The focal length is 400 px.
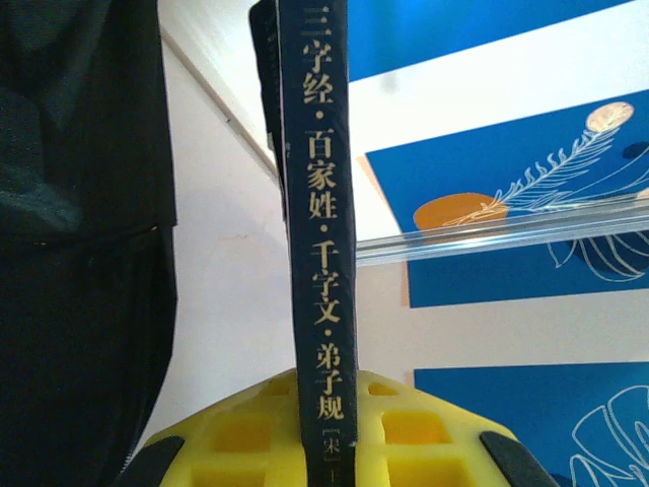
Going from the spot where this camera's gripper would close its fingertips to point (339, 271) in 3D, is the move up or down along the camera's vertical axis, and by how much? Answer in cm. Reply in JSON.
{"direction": "up", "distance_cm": 3.0}

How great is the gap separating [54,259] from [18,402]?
7.2 centimetres

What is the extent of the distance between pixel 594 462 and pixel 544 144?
0.453 meters

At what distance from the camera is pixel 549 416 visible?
0.601m

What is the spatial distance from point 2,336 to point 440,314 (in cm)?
65.4

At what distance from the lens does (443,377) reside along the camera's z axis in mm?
675

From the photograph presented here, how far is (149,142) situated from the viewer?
26.5cm

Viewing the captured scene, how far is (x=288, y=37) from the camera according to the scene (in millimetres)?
61

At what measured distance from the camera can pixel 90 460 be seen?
0.212m

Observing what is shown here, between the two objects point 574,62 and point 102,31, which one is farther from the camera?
point 574,62

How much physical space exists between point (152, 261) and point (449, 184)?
0.486 meters

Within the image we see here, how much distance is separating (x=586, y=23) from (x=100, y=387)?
512mm

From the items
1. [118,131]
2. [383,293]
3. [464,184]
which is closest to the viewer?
[118,131]

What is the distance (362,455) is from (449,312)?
0.701 meters

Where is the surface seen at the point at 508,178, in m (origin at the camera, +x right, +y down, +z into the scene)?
(0.280, -0.096, 0.607)

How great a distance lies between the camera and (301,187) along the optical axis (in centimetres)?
6.3

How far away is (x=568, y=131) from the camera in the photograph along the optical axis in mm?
516

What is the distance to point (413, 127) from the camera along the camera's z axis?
0.517 m

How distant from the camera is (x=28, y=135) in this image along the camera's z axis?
0.637ft

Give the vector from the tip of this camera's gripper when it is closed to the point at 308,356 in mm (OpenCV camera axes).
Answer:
(-4, -16, -29)

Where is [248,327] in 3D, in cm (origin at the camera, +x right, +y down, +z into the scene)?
(-8.8, 9.9, 45.9)

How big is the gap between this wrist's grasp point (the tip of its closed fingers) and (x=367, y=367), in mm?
668

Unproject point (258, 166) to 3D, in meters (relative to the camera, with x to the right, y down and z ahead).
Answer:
(-0.092, -0.101, 0.542)

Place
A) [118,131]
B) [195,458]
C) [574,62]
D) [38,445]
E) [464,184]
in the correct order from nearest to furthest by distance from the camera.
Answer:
[195,458], [38,445], [118,131], [574,62], [464,184]

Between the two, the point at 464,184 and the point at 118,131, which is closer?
the point at 118,131

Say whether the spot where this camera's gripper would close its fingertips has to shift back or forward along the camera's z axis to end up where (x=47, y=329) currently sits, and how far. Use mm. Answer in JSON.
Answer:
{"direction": "forward", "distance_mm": 115}
